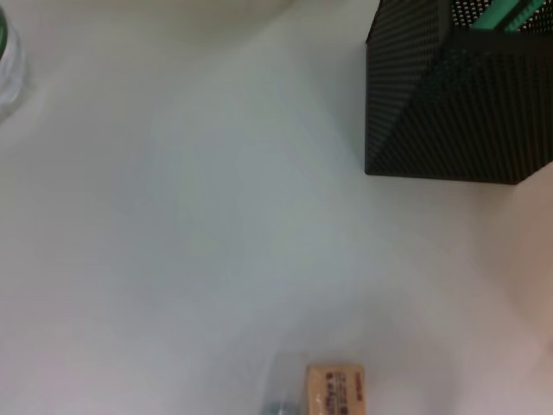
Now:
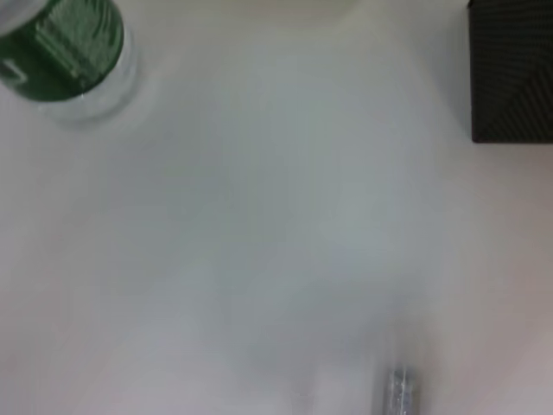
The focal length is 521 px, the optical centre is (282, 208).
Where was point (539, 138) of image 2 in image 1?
[427, 173]
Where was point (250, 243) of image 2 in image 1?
[132, 267]
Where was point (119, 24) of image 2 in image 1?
[3, 25]
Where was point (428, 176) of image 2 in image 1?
[321, 205]
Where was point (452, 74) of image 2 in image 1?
[348, 107]
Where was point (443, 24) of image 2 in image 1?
[342, 59]
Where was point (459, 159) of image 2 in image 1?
[352, 189]
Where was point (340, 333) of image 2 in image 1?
[222, 365]
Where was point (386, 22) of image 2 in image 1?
[288, 53]
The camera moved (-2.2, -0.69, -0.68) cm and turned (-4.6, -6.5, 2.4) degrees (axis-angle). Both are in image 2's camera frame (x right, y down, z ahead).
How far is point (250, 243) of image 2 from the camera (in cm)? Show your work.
In image 1: (132, 267)
Lens distortion: small
With the camera's turn undone = (132, 267) rotated by (4.6, 6.5, -2.4) degrees = (197, 229)
Parallax in x = 197 - 250 = -53 px
Pixels from centre = 197 - 282 = -85 px
Depth = (focal length * move right - pixels from centre * move ahead) / parallax = (521 * (-2.2) - (-85) * (-0.68)) / (-53) = (-1146.2 - 57.8) / (-53) = -1204 / (-53) = 22.7 cm
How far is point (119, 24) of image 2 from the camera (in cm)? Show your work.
In image 1: (3, 25)
Lens distortion: small
With the camera's turn undone = (3, 25) rotated by (4.6, 6.5, -2.4) degrees = (60, -2)
Parallax in x = 60 - 119 = -59 px
Pixels from centre = 60 - 282 = -222 px
Depth = (focal length * move right - pixels from centre * move ahead) / parallax = (521 * (-2.2) - (-222) * (-0.68)) / (-59) = (-1146.2 - 150.96) / (-59) = -1297.16 / (-59) = 22.0 cm
